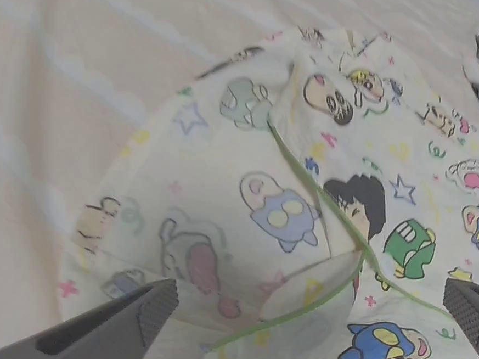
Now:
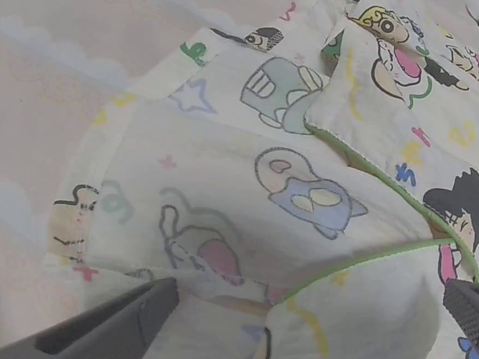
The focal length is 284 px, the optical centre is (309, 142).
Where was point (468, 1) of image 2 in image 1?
[466, 63]
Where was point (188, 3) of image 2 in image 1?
[228, 66]
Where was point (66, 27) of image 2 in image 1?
[125, 77]
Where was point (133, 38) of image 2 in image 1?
[184, 97]
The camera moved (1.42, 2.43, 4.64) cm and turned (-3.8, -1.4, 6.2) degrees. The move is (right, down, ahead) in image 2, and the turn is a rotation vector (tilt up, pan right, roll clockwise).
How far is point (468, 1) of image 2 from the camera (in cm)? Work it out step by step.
Match in image 1: (466, 63)
Lens distortion: too large to triangulate
Estimated depth ≈ 37.3 cm
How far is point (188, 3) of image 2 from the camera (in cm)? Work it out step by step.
Match in image 1: (228, 66)
Lens distortion: too large to triangulate
Estimated depth ≈ 16.9 cm
